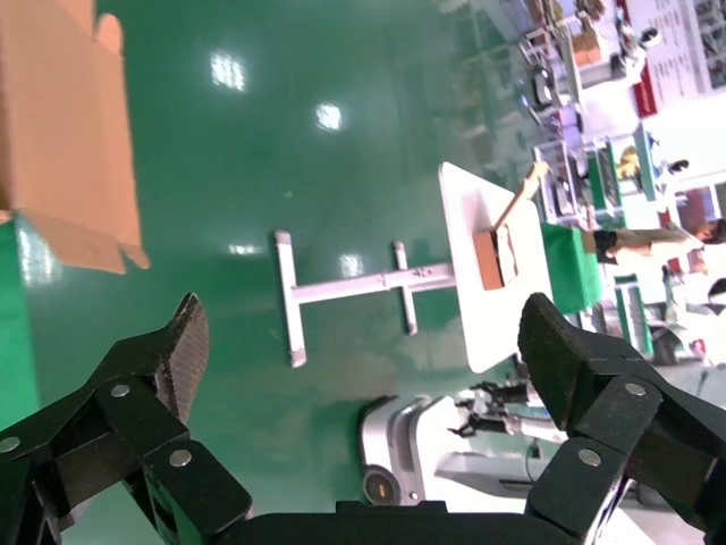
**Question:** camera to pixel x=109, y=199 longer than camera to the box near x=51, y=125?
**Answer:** Yes.

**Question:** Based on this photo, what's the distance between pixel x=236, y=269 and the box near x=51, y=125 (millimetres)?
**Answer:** It's about 1188mm.

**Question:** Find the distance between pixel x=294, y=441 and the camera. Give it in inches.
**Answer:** 66.4in from the camera.

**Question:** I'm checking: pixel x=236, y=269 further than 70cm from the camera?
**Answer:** Yes.

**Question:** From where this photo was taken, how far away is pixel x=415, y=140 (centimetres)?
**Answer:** Pixel x=415, y=140 sits about 303.9cm away.

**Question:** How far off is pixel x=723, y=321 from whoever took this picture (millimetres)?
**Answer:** I'd estimate 4117mm.

